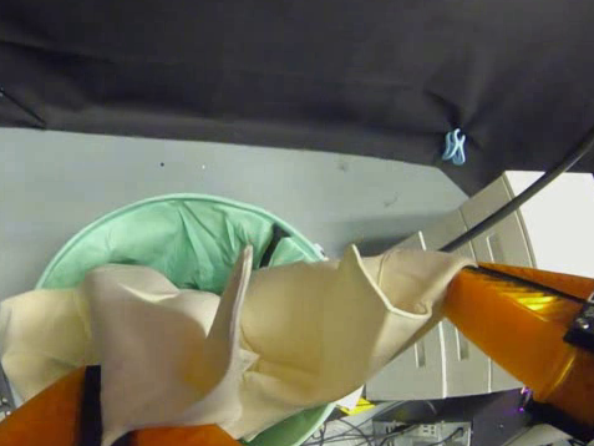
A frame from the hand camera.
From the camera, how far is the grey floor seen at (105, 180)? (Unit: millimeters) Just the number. 876
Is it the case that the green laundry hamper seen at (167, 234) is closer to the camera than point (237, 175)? Yes
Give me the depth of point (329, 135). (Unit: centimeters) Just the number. 117.0
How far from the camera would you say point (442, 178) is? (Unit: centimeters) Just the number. 146.0
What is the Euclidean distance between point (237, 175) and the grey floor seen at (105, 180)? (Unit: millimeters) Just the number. 351
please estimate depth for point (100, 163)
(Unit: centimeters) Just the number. 88.7
